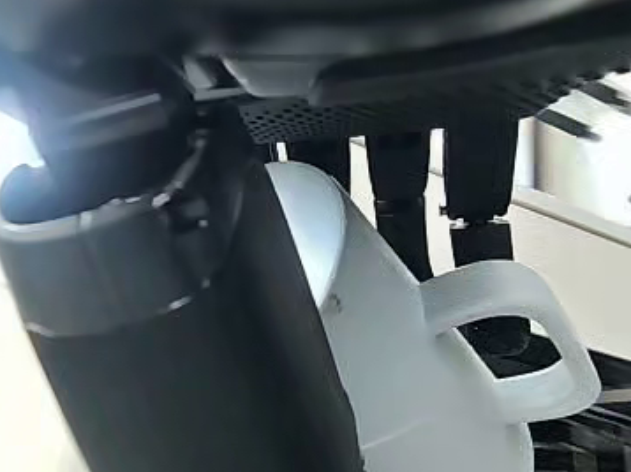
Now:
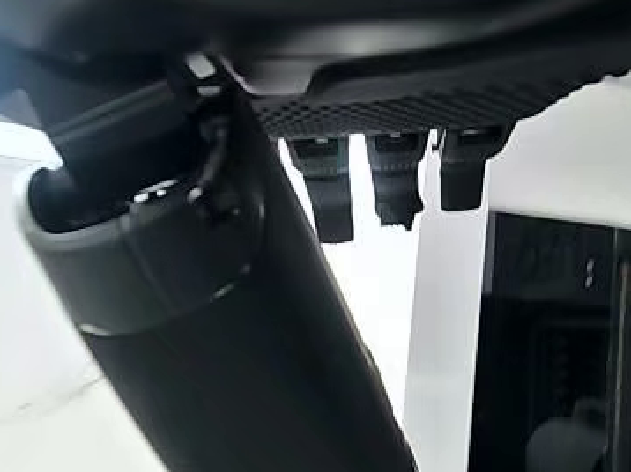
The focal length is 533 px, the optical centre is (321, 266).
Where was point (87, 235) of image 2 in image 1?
moved
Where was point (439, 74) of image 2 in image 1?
on the gripper
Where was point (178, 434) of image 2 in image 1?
on the gripper
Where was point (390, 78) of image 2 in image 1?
on the gripper
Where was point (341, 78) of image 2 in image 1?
on the gripper
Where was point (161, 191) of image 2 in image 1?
moved
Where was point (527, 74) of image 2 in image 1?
on the gripper
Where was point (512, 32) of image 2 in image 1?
on the gripper
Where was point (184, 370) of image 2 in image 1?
on the gripper
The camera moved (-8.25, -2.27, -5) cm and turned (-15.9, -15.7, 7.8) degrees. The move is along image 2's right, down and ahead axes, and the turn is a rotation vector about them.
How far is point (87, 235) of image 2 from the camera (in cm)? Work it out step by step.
Same point in image 1: it moved, so can't triangulate
Depth by eye: about 6.4 cm
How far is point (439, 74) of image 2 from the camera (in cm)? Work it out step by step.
Same point in image 1: it moves with the camera, so can't triangulate
Depth by eye: about 6.2 cm
